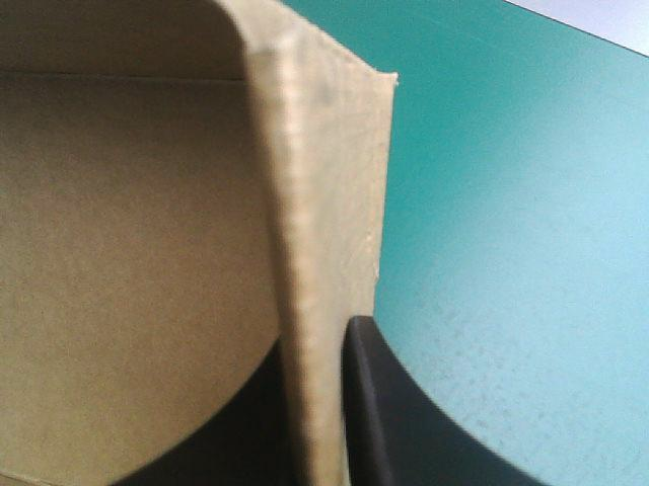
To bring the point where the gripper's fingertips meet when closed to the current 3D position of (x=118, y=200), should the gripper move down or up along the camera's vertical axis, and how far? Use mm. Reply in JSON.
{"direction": "up", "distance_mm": 39}

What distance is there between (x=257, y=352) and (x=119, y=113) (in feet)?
0.35

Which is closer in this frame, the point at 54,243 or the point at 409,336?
the point at 54,243

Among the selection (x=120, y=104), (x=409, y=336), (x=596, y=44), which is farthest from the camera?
(x=596, y=44)

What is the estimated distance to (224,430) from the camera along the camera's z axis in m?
0.07

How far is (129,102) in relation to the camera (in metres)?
0.19

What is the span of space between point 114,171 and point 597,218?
12.17 inches

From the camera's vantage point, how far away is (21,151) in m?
0.20

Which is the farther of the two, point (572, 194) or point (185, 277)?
point (572, 194)

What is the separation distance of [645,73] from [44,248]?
1.422ft

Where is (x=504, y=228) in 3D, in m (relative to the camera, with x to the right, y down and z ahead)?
(0.126, 0.006, 0.350)

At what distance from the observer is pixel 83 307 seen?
0.20 m

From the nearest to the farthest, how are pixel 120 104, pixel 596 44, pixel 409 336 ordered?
pixel 120 104 < pixel 409 336 < pixel 596 44

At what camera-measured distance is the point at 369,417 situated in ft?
0.25

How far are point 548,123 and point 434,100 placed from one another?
87 millimetres

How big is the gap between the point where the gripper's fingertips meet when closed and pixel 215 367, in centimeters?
9.1

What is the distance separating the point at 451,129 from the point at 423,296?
14.0 centimetres

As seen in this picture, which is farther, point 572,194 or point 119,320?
point 572,194

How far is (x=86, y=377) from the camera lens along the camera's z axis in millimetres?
206

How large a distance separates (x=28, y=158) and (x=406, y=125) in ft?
0.90

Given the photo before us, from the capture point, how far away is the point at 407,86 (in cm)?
41.6

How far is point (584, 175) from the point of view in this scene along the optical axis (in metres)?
0.36

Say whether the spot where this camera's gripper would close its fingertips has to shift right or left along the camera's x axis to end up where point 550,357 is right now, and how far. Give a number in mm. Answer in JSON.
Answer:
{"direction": "right", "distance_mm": 136}

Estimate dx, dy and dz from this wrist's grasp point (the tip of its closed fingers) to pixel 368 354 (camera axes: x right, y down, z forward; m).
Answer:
(0.007, -0.006, -0.025)

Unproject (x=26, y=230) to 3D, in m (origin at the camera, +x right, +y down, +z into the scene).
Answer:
(-0.118, 0.004, 0.202)

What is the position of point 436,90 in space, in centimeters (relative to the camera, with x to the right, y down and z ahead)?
(9.3, -10.6, 41.2)

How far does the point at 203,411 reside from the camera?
201 millimetres
